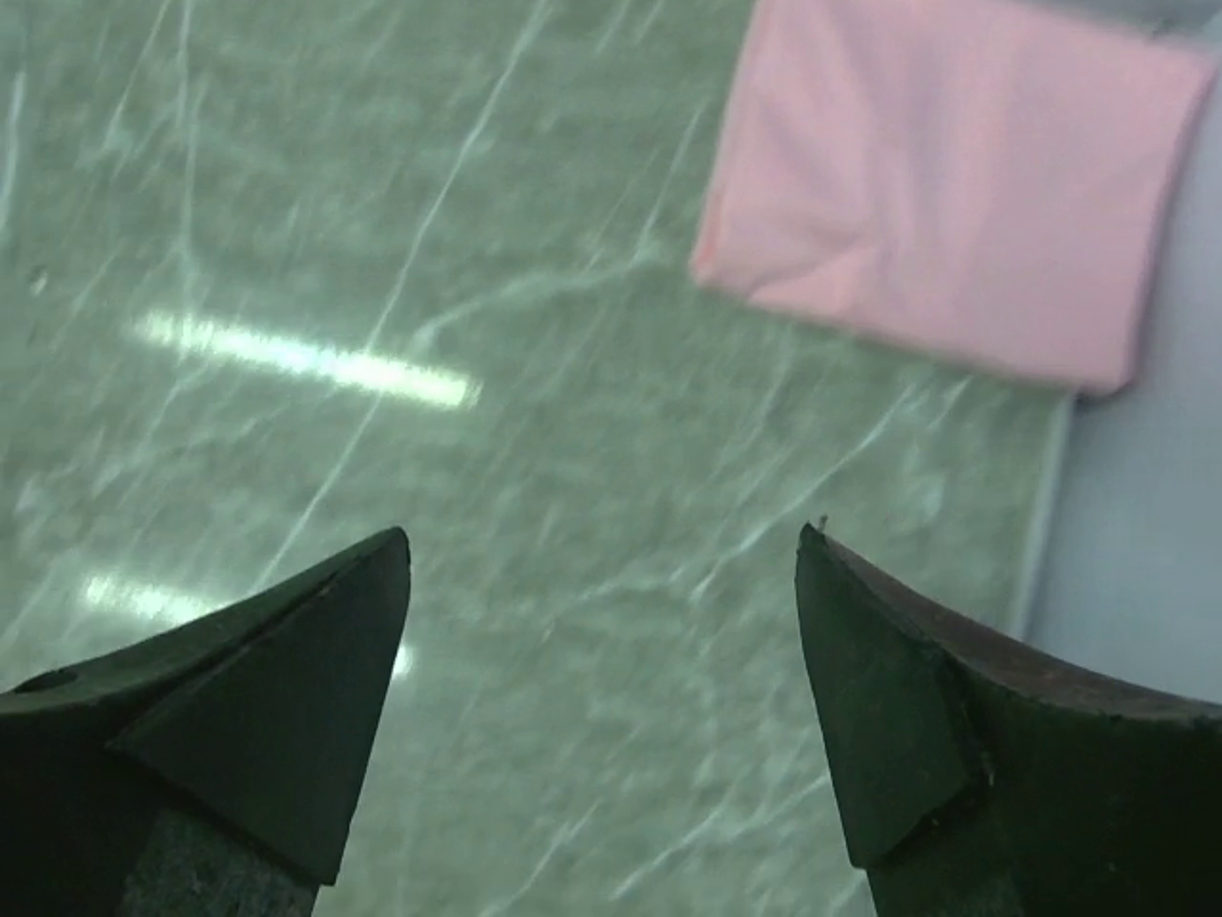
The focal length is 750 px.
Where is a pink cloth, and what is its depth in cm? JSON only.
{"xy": [944, 172], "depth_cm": 43.6}
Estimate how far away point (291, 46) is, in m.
0.444
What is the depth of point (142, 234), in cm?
44.2
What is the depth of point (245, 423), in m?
0.439
